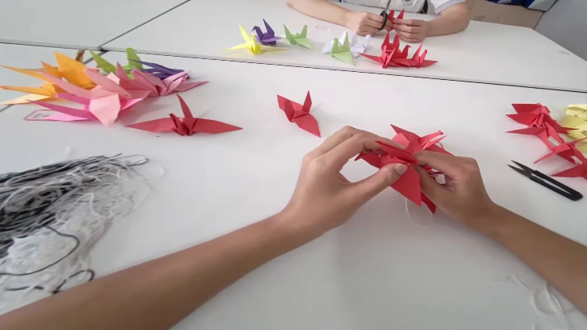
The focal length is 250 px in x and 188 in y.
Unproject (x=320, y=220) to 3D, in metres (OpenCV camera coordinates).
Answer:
(0.025, 0.059, 0.232)

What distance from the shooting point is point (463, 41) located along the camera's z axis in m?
0.60

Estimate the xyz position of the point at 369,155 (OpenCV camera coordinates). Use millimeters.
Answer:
(69, -9, 234)

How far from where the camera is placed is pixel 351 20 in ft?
1.91

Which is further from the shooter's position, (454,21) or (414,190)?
(454,21)

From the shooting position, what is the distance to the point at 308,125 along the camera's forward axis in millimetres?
372

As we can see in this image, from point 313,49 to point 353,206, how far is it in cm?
48.5

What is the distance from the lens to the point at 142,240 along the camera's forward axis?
1.021 ft

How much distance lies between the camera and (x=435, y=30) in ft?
1.91

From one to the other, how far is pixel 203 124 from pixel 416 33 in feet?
1.89

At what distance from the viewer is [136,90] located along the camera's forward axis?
1.370 feet

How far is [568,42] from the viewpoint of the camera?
0.92 metres

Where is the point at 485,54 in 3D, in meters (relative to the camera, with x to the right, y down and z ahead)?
(0.539, -0.412, 0.544)

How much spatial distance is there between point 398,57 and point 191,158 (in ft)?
1.49

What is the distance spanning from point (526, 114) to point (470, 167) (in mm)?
308

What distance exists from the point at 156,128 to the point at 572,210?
21.98 inches

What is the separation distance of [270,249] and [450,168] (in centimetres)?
17.7

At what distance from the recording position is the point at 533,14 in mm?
1052

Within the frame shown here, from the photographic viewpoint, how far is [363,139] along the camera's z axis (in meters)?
0.22
